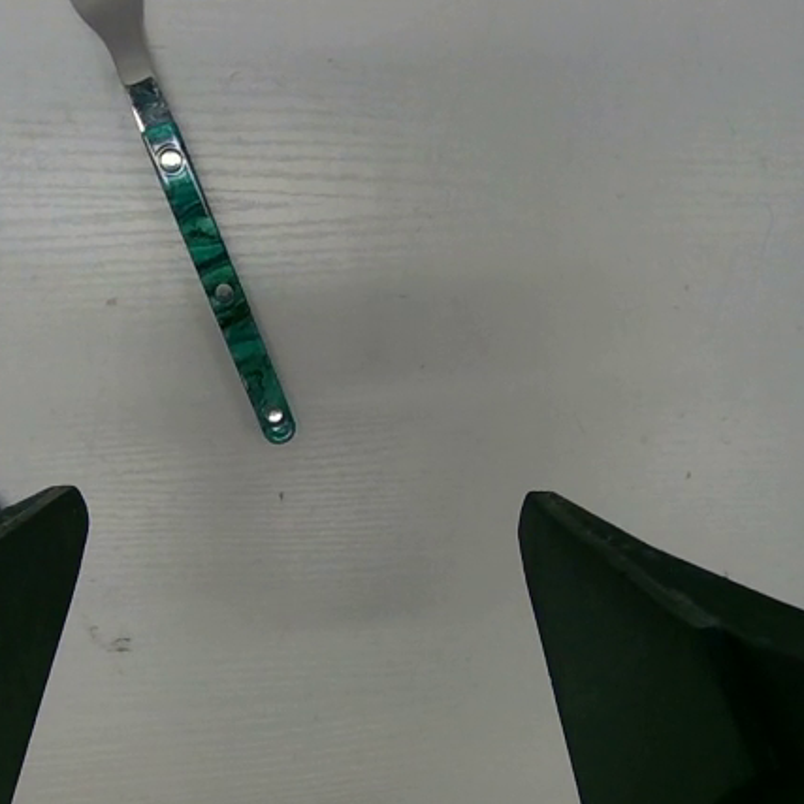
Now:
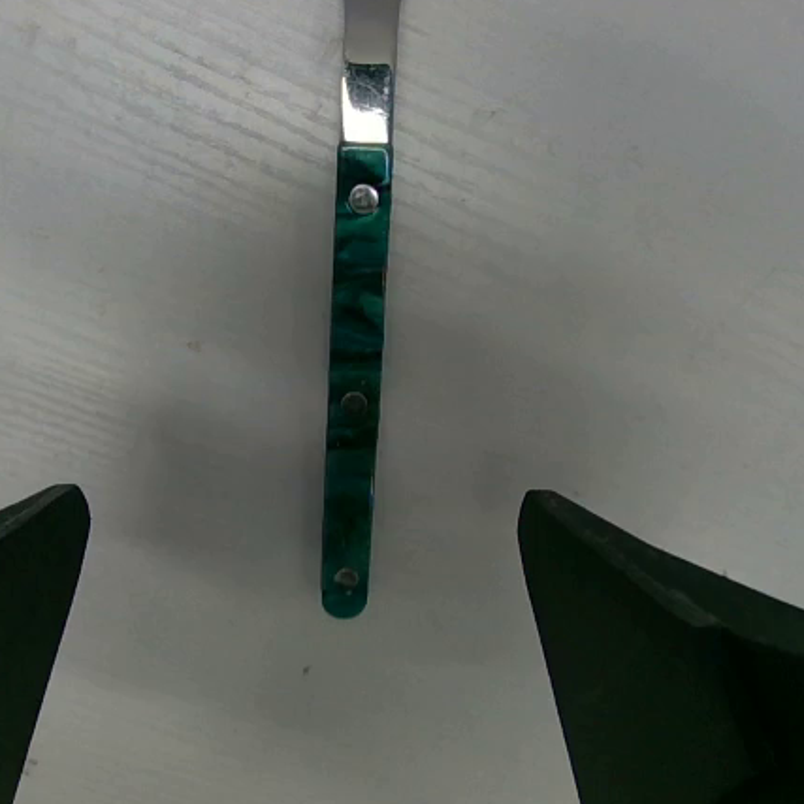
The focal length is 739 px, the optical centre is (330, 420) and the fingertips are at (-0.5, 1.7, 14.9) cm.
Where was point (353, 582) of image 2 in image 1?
[279, 418]
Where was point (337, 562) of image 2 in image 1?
[263, 403]
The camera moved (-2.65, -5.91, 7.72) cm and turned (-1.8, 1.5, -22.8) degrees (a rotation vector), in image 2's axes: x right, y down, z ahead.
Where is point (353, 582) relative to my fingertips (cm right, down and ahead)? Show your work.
Match in image 1: (279, 418)
Lens distortion: small
Without the rotation = (279, 418) rotated by (1.8, -1.5, 22.8) degrees = (269, 372)
Parallax in y = 372 - 582 = -210 px
Pixels from centre = 372 - 420 = -48 px
Depth = (focal length · move down - pixels from centre · move ahead) / parallax = (739 · (-5.91) - (-48) · 7.72) / (-210) = (-4367.49 - (-370.56)) / (-210) = -3996.93 / (-210) = 19.0 cm
Right of the camera = (x - centre x) · depth / focal length = (353 - 330) · 19.0 / 739 = 0.6 cm
Down from the camera = (y - centre y) · depth / focal length = (582 - 420) · 19.0 / 739 = 4.2 cm
Offset = (right, down, depth) - fingertips = (0.6, 4.2, 19.0) - (-0.5, 1.7, 14.9) = (1.1, 2.5, 4.1) cm
If I closed now, would that point be between the fingertips? no
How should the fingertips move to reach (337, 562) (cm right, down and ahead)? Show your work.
Match in image 1: (263, 403)
Lens distortion: small
Without the rotation = (263, 403) rotated by (1.8, -1.5, 22.8) degrees = (260, 352)
Parallax in y = 352 - 562 = -210 px
Pixels from centre = 352 - 420 = -68 px
Depth = (focal length · move down - pixels from centre · move ahead) / parallax = (739 · (-5.91) - (-68) · 7.72) / (-210) = (-4367.49 - (-524.96)) / (-210) = -3842.53 / (-210) = 18.3 cm
Right of the camera = (x - centre x) · depth / focal length = (337 - 330) · 18.3 / 739 = 0.2 cm
Down from the camera = (y - centre y) · depth / focal length = (562 - 420) · 18.3 / 739 = 3.5 cm
Offset = (right, down, depth) - fingertips = (0.2, 3.5, 18.3) - (-0.5, 1.7, 14.9) = (0.7, 1.8, 3.4) cm
If I closed now, would that point be between the fingertips? no
